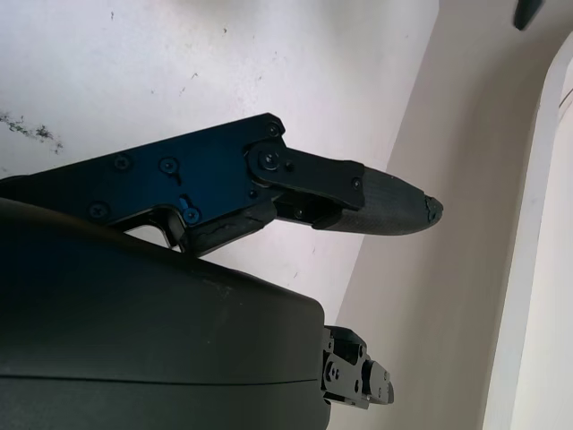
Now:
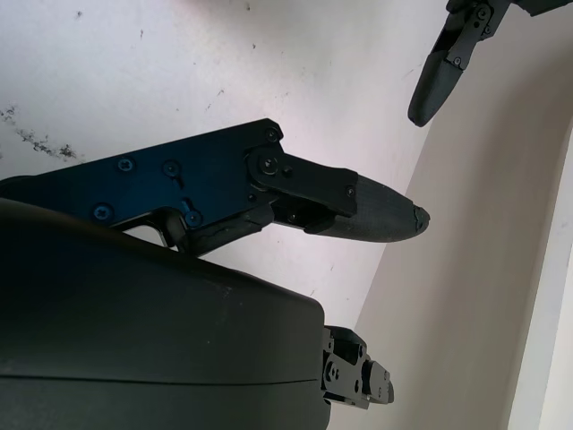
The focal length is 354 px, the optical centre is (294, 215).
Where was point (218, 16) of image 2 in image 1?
[188, 0]
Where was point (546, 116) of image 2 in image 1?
[514, 98]
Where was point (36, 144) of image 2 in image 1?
[12, 125]
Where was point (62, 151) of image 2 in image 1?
[38, 132]
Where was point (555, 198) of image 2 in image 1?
[525, 175]
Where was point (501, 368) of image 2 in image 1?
[482, 341]
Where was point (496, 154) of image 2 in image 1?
[469, 137]
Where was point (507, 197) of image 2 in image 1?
[481, 178]
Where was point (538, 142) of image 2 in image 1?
[508, 124]
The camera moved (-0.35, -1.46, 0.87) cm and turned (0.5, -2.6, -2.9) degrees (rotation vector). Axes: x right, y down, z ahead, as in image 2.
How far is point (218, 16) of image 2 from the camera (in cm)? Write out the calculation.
In image 1: (188, 0)
Lens distortion: small
With the camera's turn undone = (188, 0) rotated by (-0.5, 2.6, 2.9) degrees = (216, 2)
Disparity in y = 2 - 16 = -14 px
Pixels from centre = 2 - 215 = -213 px
Depth = (focal length * move down - pixels from centre * move ahead) / disparity = (354 * (-1.46) - (-213) * 0.87) / (-14) = (-516.84 - (-185.31)) / (-14) = -331.53 / (-14) = 23.7 cm
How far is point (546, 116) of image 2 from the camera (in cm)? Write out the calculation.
In image 1: (514, 98)
Lens distortion: small
With the camera's turn undone = (514, 98) rotated by (-0.5, 2.6, 2.9) degrees = (542, 110)
Disparity in y = 110 - 116 = -6 px, too small to triangulate
Depth by eye ≈ 80.8 cm
